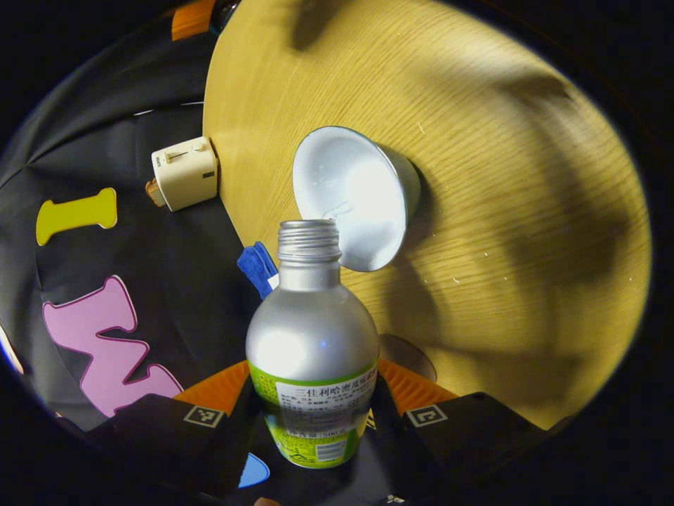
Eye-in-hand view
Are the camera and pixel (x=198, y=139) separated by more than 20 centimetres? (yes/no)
Yes.
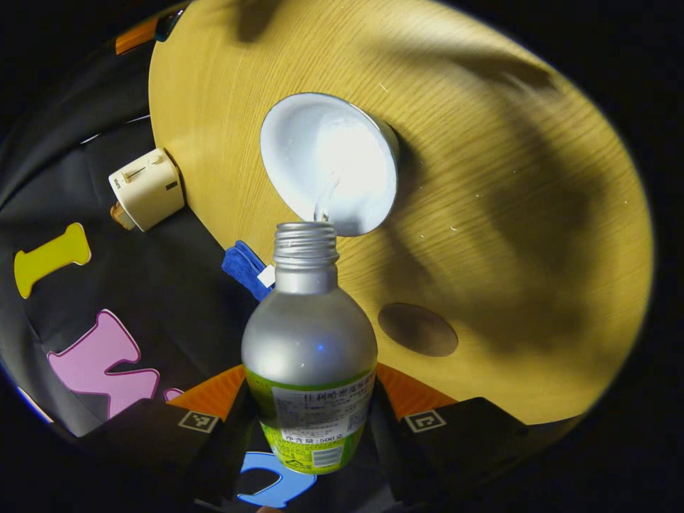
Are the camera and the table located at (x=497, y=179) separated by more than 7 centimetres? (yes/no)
Yes.
